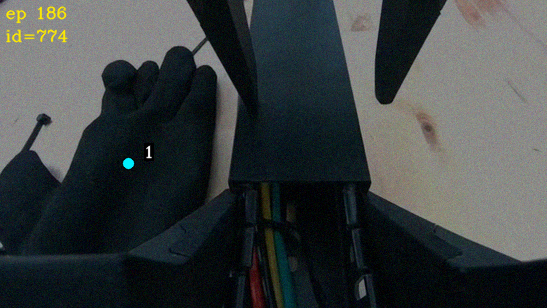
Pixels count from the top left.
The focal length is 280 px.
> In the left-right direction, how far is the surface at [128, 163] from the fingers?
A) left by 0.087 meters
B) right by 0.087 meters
A
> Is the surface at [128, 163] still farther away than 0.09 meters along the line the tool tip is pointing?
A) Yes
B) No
B
